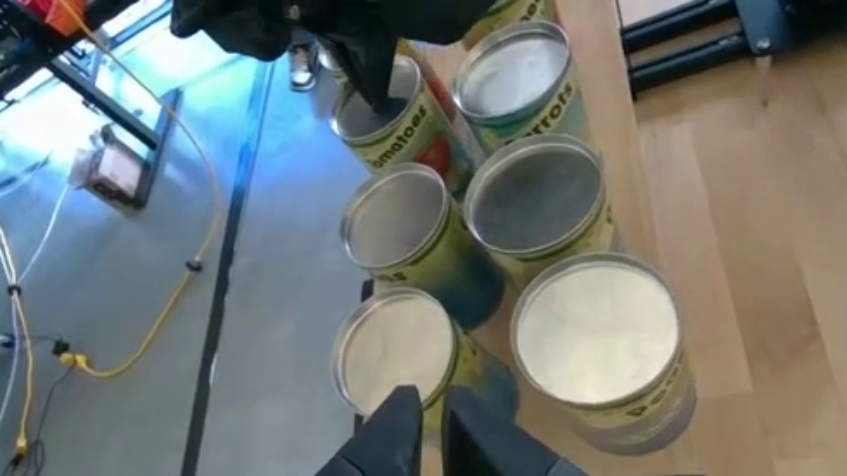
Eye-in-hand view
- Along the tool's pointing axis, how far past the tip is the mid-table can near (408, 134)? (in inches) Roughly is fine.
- I'd say 11 inches.
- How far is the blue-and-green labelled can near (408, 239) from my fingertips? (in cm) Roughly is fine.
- The gap is 20 centimetres.
